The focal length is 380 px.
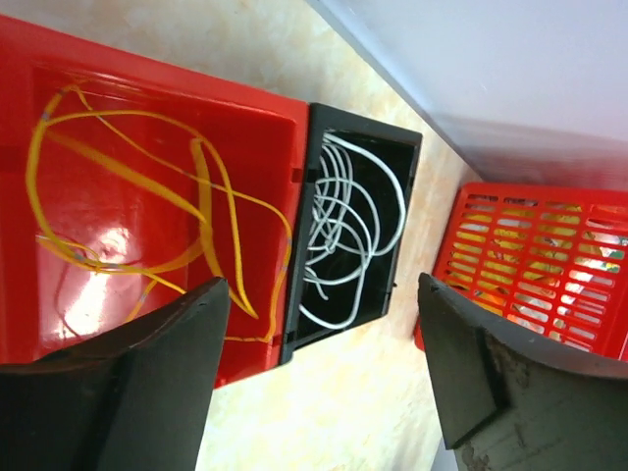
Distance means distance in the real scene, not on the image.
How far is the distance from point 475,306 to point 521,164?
541mm

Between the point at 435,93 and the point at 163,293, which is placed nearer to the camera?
the point at 163,293

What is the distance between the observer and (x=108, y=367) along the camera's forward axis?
6.7cm

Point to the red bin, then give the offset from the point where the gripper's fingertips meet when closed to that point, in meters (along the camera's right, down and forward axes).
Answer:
[147, 79], offset (-0.056, -0.069, -0.028)

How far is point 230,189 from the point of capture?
0.204m

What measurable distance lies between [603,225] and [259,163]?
1.432 ft

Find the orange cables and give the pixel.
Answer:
(152, 184)

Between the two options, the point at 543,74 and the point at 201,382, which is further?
the point at 543,74

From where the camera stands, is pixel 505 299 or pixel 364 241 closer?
pixel 364 241

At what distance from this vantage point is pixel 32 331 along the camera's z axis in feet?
0.381

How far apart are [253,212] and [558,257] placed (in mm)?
417

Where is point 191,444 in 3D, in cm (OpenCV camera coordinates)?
(-3.6, 5.9, 10.8)

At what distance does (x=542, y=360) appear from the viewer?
0.068 metres

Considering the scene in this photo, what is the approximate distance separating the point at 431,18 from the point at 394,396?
0.514m

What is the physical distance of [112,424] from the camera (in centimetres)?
6.8

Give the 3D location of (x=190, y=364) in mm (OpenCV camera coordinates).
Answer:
(-36, 36, 107)

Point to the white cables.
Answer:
(367,253)

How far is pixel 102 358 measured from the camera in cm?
7.0

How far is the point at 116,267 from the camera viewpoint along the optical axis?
0.205 meters

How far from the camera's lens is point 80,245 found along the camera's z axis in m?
0.187
